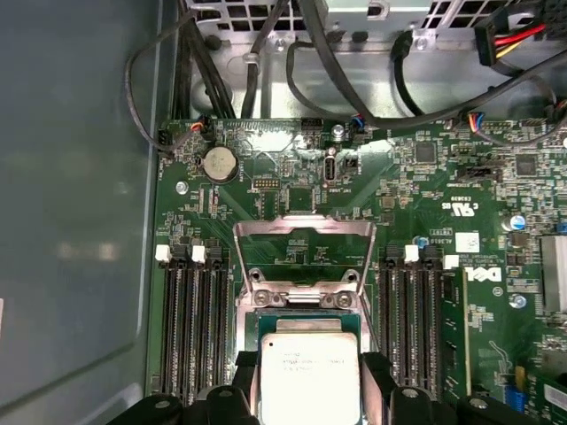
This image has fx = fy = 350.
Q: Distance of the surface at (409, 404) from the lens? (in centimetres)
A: 9.8
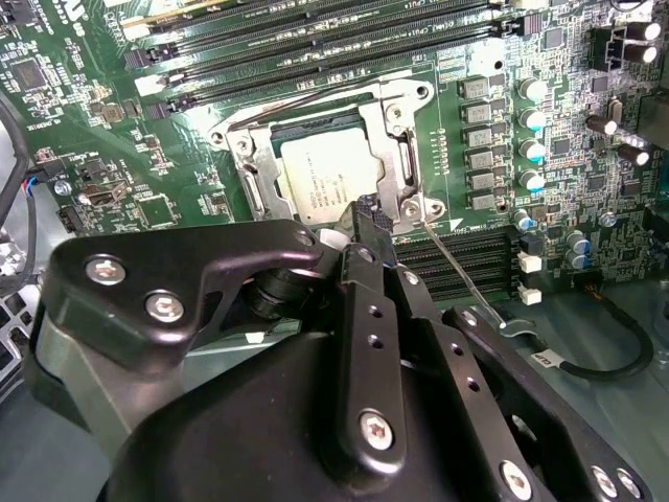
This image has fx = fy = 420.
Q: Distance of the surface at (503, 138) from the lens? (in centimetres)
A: 18.5
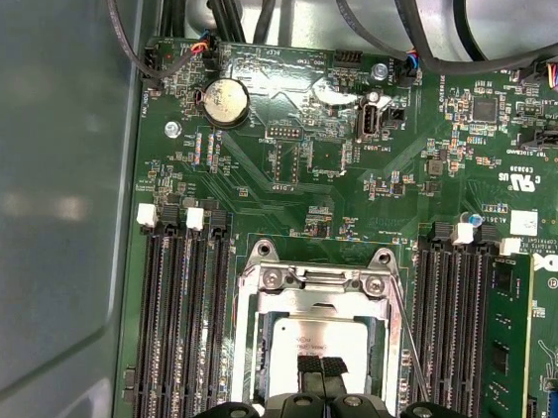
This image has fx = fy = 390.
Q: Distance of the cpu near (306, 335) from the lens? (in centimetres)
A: 17.2
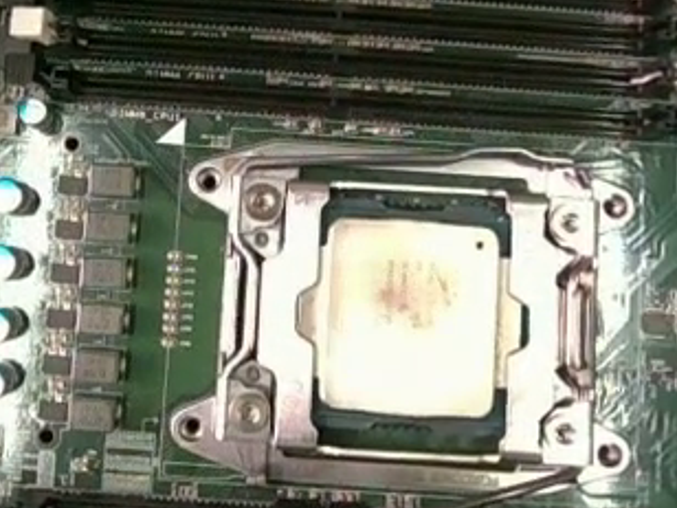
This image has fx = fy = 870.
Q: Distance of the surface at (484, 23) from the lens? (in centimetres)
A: 20.2
